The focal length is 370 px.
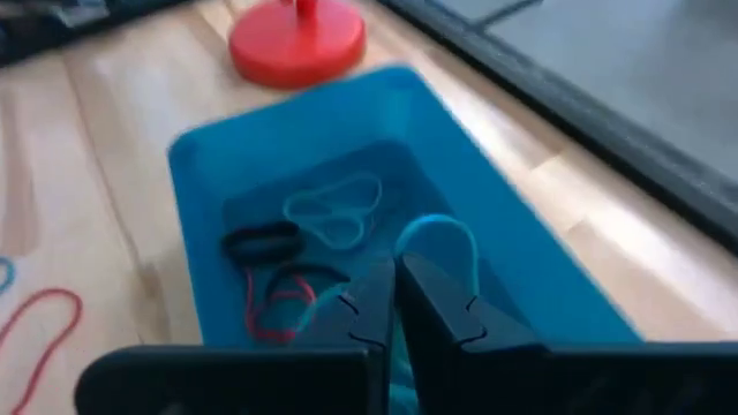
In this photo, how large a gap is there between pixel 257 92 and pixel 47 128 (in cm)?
20.7

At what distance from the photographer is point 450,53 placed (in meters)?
0.405

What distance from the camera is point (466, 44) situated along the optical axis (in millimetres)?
394

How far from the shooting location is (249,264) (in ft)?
0.873

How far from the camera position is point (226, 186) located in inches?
11.77

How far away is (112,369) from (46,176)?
39.6 cm

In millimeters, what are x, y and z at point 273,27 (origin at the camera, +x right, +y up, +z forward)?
(-99, 191, 400)

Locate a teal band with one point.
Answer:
[444, 235]

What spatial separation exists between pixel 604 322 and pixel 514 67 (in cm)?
26.8

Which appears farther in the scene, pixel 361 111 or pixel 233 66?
pixel 233 66

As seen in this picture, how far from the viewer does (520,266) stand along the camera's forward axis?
9.10 inches

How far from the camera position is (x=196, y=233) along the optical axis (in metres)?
0.230

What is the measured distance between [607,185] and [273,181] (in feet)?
0.880

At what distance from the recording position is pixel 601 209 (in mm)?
284

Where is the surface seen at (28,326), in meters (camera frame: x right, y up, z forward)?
(-0.230, -0.082, 0.254)

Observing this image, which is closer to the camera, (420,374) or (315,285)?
(420,374)

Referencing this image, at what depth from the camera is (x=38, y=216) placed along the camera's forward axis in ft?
1.007

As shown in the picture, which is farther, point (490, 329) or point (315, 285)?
point (315, 285)
